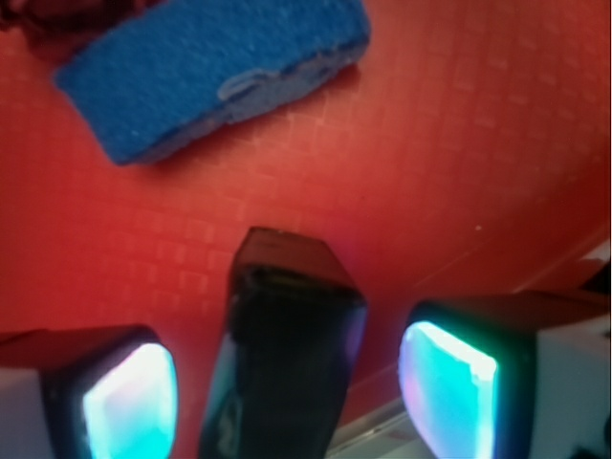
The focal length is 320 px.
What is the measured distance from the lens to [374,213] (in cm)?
8.9

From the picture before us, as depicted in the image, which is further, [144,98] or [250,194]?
[250,194]

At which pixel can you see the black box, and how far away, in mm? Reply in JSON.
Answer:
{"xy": [283, 353], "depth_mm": 51}

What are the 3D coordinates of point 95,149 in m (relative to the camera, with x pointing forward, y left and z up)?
(0.090, 0.058, 0.025)

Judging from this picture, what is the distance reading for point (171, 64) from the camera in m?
0.066

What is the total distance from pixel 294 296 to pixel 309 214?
44 millimetres

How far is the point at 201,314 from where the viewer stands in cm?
9.7

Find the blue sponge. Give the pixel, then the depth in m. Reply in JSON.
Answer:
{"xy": [211, 73], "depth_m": 0.066}

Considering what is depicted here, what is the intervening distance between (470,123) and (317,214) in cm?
4.9

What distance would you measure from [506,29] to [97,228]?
131mm

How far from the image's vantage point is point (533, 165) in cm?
8.4

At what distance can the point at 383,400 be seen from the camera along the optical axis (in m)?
0.089

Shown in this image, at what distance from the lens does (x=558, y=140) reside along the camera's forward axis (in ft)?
0.270

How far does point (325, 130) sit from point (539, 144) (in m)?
0.060

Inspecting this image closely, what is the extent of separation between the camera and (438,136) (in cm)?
8.4

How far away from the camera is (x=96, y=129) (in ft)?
0.229

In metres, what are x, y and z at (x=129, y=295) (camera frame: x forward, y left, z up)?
(0.097, 0.050, -0.019)
